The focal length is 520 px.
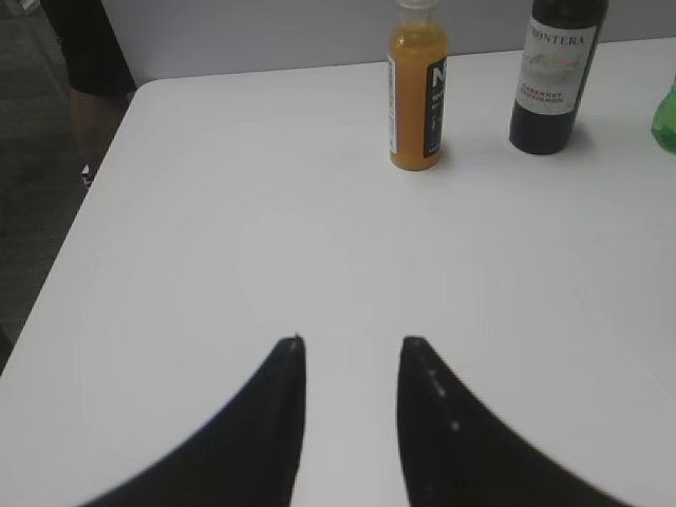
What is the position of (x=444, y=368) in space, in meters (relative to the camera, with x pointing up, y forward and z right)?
(-0.026, 0.101, 0.021)

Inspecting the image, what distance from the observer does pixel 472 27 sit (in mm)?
627

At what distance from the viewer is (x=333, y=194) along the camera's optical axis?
1.591 ft

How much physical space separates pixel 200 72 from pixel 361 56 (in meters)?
0.198

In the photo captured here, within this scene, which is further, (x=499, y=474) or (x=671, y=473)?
(x=671, y=473)

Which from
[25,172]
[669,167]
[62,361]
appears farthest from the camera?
[25,172]

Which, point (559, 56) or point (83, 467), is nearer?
point (83, 467)

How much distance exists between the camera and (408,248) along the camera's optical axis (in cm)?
43.5

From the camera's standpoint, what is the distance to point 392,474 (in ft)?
1.027

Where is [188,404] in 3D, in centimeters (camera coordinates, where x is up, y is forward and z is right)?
(-11.2, 35.0, -10.0)

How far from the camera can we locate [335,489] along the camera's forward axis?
1.015 ft

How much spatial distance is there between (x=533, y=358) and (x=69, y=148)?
173.5cm

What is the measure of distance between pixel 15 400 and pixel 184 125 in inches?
12.61

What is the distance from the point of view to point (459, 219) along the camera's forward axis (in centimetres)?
45.6

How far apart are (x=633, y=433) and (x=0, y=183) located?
1794 millimetres

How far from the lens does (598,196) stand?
18.36 inches

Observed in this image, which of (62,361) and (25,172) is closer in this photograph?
(62,361)

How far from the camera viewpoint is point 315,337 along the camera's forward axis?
0.381 meters

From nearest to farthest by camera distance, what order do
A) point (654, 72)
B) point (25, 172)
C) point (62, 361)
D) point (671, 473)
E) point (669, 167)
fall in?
point (671, 473), point (62, 361), point (669, 167), point (654, 72), point (25, 172)

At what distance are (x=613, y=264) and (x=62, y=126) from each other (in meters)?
1.862

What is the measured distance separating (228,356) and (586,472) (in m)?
0.239

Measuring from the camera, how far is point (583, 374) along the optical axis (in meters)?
0.350

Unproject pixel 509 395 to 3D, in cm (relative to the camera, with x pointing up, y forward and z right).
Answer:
(-10.4, 34.2, 11.2)
